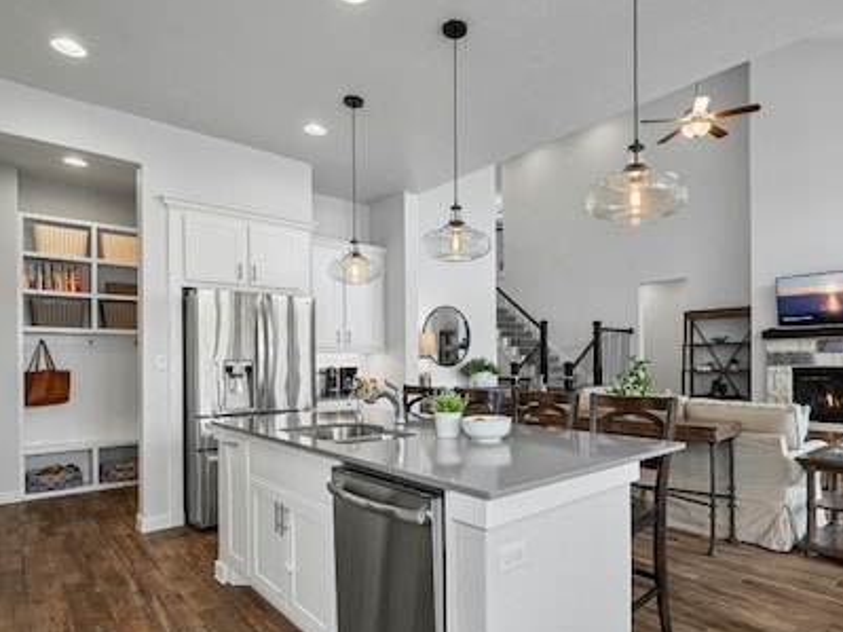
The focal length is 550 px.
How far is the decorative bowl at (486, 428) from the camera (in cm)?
220.9
